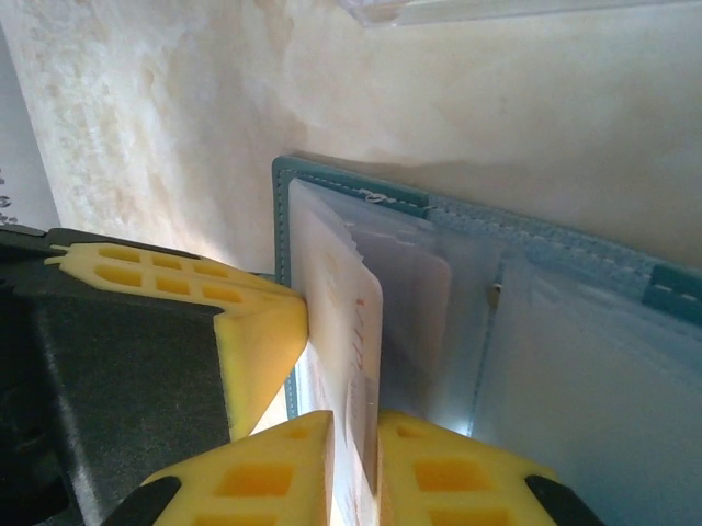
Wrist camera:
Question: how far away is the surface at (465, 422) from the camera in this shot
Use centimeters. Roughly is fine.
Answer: I'd say 10 cm.

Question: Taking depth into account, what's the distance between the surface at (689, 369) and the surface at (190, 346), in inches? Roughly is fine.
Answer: Looks like 3 in.

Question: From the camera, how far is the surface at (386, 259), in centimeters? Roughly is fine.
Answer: Looks like 10 cm.

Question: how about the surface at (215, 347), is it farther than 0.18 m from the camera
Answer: no

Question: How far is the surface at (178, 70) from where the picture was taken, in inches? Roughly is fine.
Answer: Roughly 6 in.

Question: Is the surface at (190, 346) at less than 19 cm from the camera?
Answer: yes

